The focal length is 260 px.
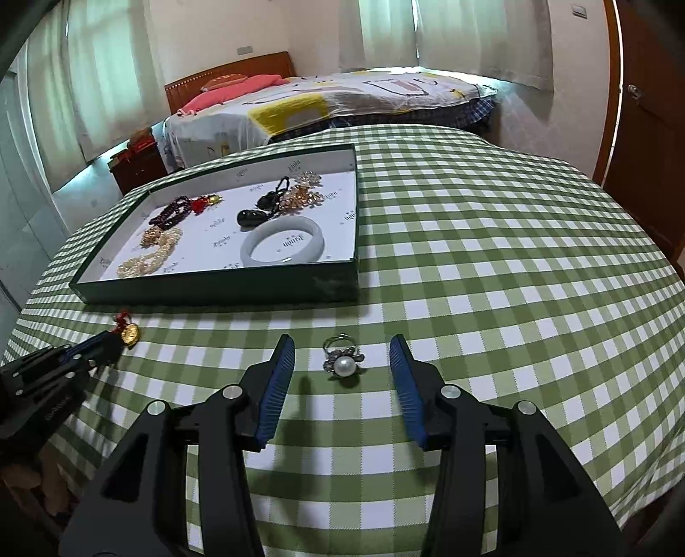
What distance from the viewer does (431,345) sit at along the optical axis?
0.141 m

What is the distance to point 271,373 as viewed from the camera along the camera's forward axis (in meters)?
0.086

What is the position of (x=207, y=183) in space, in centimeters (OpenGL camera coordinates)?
(-19.0, 13.1, -32.2)

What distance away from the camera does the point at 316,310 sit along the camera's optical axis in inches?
6.65

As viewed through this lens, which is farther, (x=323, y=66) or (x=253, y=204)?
(x=323, y=66)

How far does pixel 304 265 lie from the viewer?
0.146 metres

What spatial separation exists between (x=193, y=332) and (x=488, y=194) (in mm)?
311

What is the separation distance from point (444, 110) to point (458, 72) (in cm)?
62.3

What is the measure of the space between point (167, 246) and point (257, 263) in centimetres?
13.0

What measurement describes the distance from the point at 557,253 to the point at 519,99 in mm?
1553

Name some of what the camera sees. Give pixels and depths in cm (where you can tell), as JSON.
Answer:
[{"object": "pearl flower ring", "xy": [343, 364]}, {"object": "green-and-white checked table", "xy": [492, 257], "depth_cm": 18.3}]

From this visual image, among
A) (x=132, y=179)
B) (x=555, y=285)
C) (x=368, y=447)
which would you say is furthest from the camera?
(x=132, y=179)

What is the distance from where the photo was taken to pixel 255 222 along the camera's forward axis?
9.57 inches

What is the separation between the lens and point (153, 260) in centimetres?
22.6

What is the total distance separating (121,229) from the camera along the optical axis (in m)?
0.273

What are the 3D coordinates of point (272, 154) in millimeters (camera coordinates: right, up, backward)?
(-88, 153, -301)

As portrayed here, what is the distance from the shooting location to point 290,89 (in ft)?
2.901

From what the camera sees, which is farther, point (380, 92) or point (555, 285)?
point (380, 92)
